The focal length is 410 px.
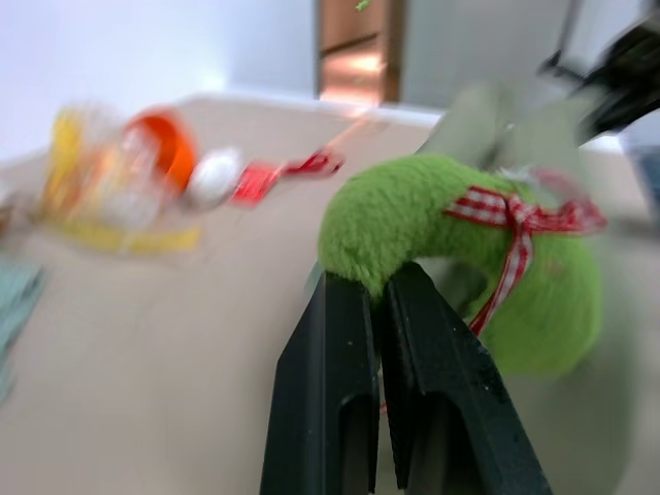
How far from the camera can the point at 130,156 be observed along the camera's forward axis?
1.217 feet

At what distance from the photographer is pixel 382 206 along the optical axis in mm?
80

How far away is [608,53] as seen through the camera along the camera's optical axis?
26.9cm

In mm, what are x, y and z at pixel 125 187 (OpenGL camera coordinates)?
(-175, 52, -345)

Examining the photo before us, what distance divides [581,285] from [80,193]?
15.44 inches

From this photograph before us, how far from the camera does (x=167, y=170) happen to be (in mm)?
390

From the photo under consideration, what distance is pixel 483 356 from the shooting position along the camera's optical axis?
0.06m

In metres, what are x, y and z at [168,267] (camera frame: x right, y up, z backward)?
(-0.142, -0.017, -0.358)

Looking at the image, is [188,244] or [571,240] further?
[188,244]

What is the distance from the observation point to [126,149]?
0.38 meters

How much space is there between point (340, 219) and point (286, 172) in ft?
1.36

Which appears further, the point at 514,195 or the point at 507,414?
the point at 514,195

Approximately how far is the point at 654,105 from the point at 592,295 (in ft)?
0.80

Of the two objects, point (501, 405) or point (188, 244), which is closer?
point (501, 405)

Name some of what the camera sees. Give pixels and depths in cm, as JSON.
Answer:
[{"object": "fuzzy green plush keychain", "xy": [433, 242], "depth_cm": 8.7}]

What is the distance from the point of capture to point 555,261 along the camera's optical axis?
0.09 m

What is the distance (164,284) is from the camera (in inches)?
13.32

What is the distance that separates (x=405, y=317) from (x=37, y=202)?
1.438 feet
